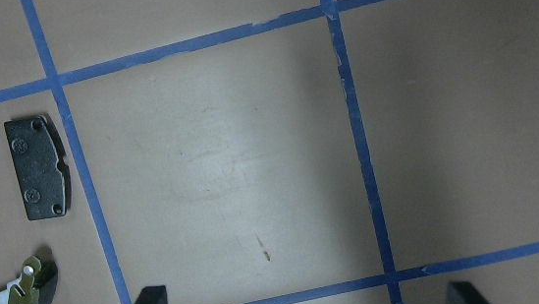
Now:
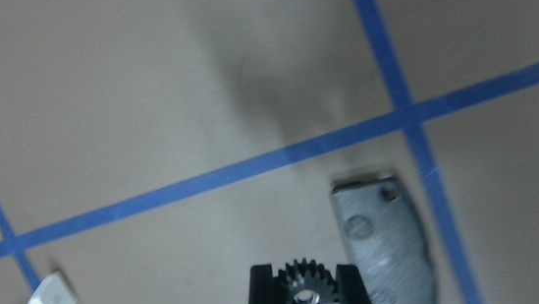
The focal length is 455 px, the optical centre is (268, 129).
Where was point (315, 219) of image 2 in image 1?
[1, 142]
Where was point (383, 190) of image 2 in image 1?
[34, 123]
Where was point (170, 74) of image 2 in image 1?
out of view
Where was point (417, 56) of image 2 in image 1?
[56, 47]
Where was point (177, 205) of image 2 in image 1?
out of view
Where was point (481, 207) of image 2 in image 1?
[96, 141]
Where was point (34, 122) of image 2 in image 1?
out of view
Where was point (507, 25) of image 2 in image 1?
[103, 34]
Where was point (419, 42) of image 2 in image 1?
[57, 39]
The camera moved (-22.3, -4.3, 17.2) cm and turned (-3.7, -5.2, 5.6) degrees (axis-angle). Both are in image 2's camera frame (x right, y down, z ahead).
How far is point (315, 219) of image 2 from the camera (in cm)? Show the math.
Same point in image 1: (1, 142)
Lens distortion: small
Corrected for the turn = (1, 142) rotated by (3.7, 5.2, -5.6) degrees = (55, 136)
Shift in x = 55 - 315 = -260 px
Pixels from centre = 55 - 268 = -213 px
Depth = (focal length * move right - pixels from centre * move ahead) / shift = (455 * (-22.3) - (-213) * 17.2) / (-260) = (-10146.5 - (-3663.6)) / (-260) = -6482.9 / (-260) = 24.9 cm
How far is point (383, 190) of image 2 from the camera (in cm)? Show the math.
Same point in image 1: (34, 123)
Lens distortion: small
Corrected for the turn = (34, 123) rotated by (3.7, 5.2, -5.6) degrees = (83, 114)
Shift in x = 83 - 383 = -300 px
Pixels from centre = 83 - 268 = -185 px
Depth = (focal length * move right - pixels from centre * move ahead) / shift = (455 * (-22.3) - (-185) * 17.2) / (-300) = (-10146.5 - (-3182)) / (-300) = -6964.5 / (-300) = 23.2 cm
